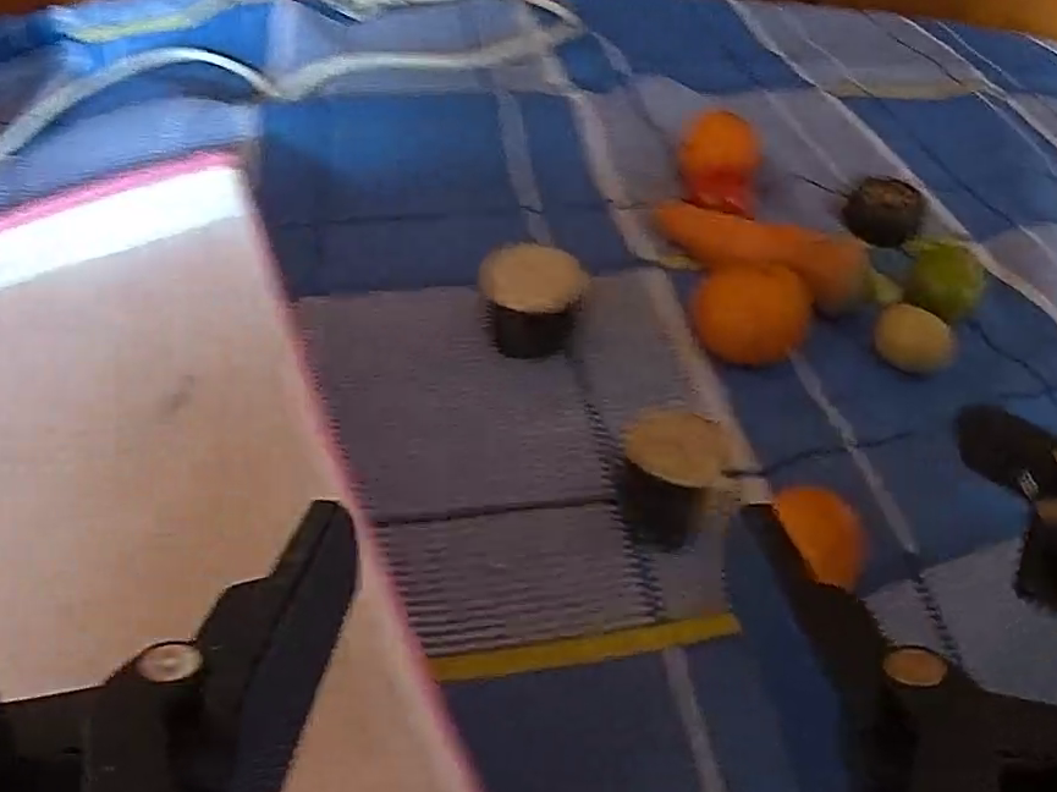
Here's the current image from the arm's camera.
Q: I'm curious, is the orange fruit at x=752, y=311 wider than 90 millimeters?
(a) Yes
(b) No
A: (b)
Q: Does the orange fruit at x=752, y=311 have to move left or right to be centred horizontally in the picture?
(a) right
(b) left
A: (b)
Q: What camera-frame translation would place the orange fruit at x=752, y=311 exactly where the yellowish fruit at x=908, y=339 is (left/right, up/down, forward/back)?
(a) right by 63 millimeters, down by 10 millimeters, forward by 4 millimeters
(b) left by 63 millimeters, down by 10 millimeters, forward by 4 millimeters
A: (a)
